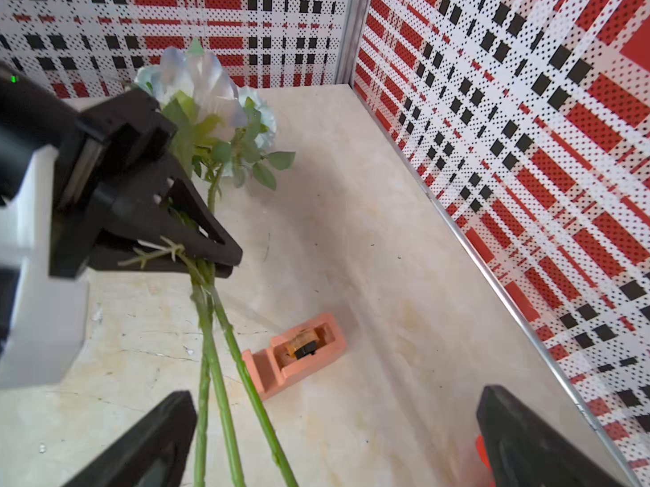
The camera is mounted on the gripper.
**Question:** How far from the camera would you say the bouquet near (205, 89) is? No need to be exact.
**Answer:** About 239 mm

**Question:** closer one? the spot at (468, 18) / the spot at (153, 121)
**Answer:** The spot at (153, 121)

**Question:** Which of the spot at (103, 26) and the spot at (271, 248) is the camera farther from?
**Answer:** The spot at (103, 26)

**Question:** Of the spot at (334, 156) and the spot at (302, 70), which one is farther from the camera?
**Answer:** The spot at (302, 70)

